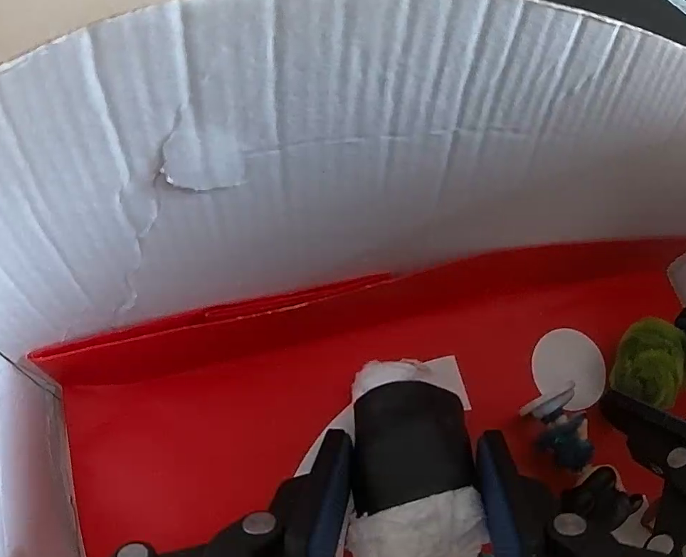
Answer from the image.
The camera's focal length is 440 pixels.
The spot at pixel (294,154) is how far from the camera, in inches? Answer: 3.5
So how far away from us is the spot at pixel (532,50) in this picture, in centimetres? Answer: 7.7
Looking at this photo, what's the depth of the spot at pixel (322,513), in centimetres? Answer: 8.0
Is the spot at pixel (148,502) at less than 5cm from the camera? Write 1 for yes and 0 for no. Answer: 0
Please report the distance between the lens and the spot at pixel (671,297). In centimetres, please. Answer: 15.7
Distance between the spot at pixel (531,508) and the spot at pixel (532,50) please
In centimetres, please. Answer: 9.6
